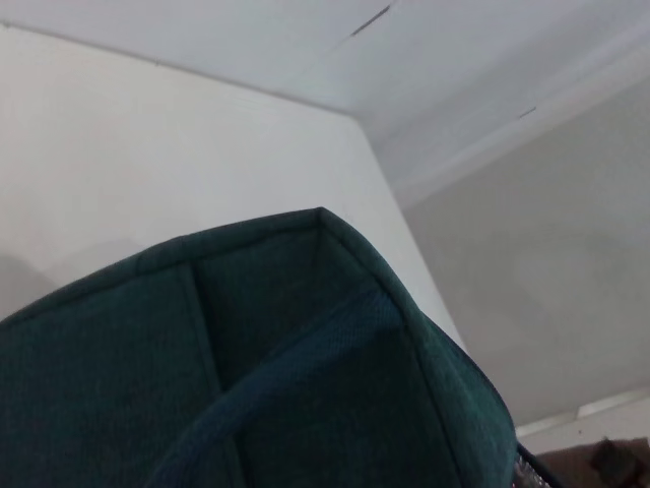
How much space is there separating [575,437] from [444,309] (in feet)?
3.47

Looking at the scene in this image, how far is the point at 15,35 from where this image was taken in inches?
15.50

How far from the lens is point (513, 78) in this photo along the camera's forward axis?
0.97m

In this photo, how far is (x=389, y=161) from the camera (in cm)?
112.8

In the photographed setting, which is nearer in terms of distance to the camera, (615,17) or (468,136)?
(615,17)

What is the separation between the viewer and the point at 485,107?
3.480 ft

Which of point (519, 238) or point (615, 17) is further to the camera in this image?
point (519, 238)

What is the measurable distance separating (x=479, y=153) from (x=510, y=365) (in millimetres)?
596

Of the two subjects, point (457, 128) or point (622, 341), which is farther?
point (622, 341)

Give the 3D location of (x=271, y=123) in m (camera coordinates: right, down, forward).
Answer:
(-0.047, -0.124, 0.622)

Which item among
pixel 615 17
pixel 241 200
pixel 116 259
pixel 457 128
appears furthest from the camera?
pixel 457 128

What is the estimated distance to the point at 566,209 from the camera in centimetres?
157.4

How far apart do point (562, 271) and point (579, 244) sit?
81 millimetres

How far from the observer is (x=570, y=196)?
1.57 meters

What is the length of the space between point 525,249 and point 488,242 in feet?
0.32

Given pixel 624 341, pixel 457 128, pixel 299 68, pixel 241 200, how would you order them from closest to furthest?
pixel 241 200 → pixel 299 68 → pixel 457 128 → pixel 624 341

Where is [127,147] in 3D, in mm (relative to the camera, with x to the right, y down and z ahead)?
(-132, -69, 432)

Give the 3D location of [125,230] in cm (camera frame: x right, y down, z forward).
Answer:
(-12.3, -1.1, 39.6)

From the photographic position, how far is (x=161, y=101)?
0.49 meters

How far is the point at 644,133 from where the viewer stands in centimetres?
148.8

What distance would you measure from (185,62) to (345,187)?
245mm

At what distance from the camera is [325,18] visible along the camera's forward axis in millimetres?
550

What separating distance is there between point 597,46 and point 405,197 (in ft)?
2.10
